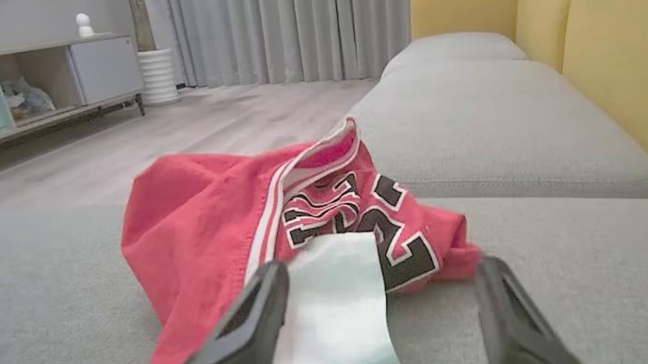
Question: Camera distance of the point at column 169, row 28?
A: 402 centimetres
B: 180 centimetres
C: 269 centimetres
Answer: A: 402 centimetres

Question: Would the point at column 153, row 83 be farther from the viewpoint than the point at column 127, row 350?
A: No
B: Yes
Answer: B: Yes

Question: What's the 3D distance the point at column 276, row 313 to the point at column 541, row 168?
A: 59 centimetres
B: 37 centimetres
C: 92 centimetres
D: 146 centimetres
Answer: A: 59 centimetres

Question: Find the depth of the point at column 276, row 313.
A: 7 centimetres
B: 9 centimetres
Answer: B: 9 centimetres

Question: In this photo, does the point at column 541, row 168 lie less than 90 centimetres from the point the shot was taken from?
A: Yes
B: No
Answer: A: Yes

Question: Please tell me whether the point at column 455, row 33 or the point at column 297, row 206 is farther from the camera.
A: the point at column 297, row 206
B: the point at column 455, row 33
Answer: B: the point at column 455, row 33

